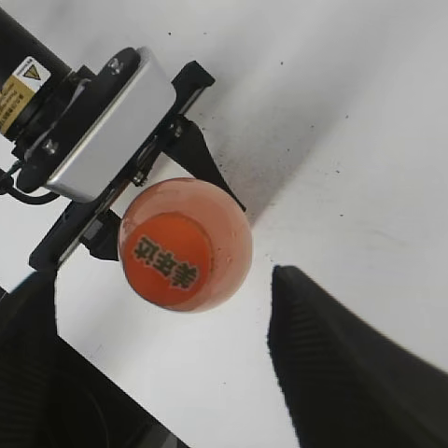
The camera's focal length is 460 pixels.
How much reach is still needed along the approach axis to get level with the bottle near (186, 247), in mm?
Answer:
Close to 26mm.
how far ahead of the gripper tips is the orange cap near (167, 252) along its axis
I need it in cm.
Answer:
About 2.6cm along the axis.
